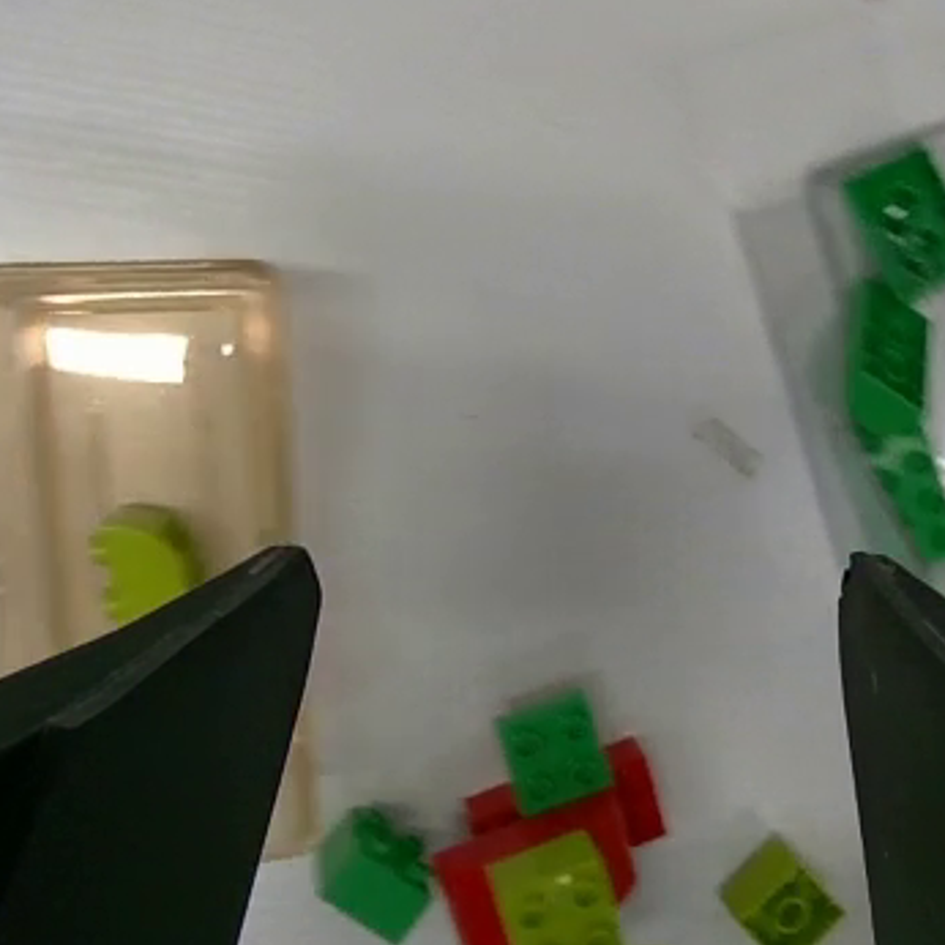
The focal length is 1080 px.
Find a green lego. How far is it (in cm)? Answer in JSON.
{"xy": [777, 897], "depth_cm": 38.8}
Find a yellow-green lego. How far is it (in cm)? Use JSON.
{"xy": [553, 886], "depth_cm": 31.1}
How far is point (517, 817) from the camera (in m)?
0.356
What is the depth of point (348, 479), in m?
0.345
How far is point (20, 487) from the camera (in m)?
0.318
